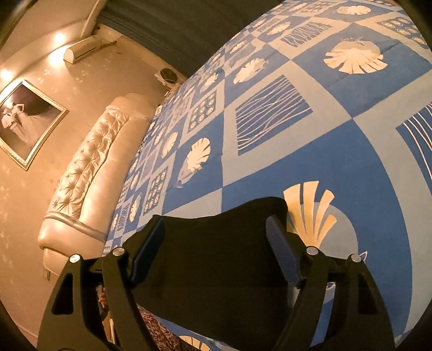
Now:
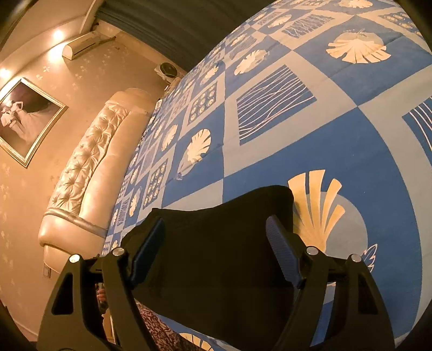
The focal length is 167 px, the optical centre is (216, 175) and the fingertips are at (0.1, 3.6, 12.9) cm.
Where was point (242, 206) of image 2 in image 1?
[240, 215]
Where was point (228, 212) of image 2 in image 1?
[227, 219]
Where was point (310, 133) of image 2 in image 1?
[305, 145]
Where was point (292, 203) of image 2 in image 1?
[287, 212]
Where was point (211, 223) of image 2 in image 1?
[210, 231]
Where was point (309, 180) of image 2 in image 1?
[303, 191]
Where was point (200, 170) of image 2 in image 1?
[199, 179]
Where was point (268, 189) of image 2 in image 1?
[264, 200]
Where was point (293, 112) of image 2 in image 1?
[290, 123]
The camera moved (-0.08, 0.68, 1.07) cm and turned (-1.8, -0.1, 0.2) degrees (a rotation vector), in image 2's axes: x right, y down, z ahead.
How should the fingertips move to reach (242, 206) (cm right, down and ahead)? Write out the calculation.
In image 1: (240, 215)
Lens distortion: small
Corrected for the turn = (240, 215) rotated by (1.8, 0.1, -0.2) degrees = (240, 209)
Parallax in y = 209 - 206 = 3 px, too small to triangulate
Depth by eye ~ 19.0 cm
Right of the camera ~ 3.1 cm
Down from the camera ~ 3.6 cm
Offset = (right, down, depth) - fingertips = (3.1, 3.6, 19.0) - (0.1, 3.6, 12.9) = (3.0, 0.0, 6.1) cm
If I closed now, would that point be between the fingertips? no
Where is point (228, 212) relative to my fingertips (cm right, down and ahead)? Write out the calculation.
In image 1: (227, 219)
Lens distortion: small
Corrected for the turn = (227, 219) rotated by (1.8, 0.1, -0.2) degrees = (227, 213)
Parallax in x = 227 - 228 = -1 px, too small to triangulate
Depth by eye ~ 20.4 cm
Right of the camera = (x - centre x) * depth / focal length = (228 - 216) * 20.4 / 167 = 1.5 cm
Down from the camera = (y - centre y) * depth / focal length = (212 - 175) * 20.4 / 167 = 4.5 cm
Offset = (right, down, depth) - fingertips = (1.5, 4.5, 20.4) - (0.1, 3.6, 12.9) = (1.4, 0.9, 7.5) cm
If I closed now, would that point be between the fingertips? no
